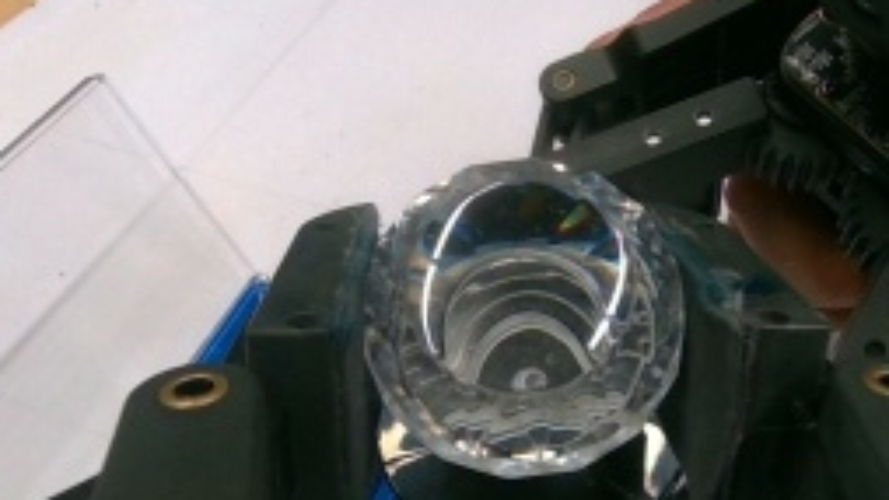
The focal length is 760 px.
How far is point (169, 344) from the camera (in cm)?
27.0
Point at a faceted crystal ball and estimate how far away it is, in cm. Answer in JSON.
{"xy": [523, 298], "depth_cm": 9.8}
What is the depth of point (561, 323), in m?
0.10
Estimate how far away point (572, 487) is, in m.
0.11
